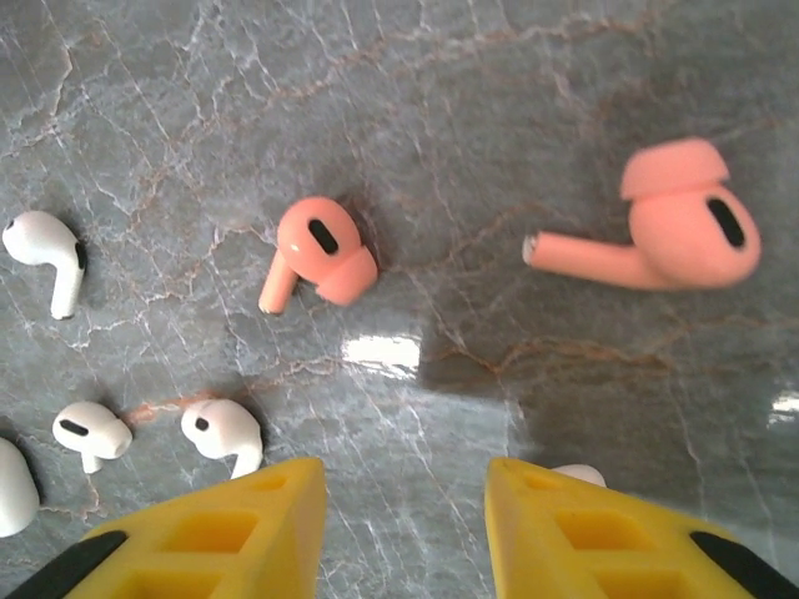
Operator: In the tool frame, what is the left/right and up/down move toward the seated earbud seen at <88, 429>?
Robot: 10.1 centimeters to the left / 3.3 centimeters down.
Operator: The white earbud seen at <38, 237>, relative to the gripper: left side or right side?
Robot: Left.
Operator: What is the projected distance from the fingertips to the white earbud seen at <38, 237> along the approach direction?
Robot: Roughly 5.7 centimeters.
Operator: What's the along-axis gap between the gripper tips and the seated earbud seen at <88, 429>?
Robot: Roughly 5.1 centimeters.
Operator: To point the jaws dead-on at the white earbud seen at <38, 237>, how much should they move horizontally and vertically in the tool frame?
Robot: 10.0 centimeters to the left / 2.9 centimeters up.
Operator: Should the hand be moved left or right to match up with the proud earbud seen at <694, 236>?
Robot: Right.
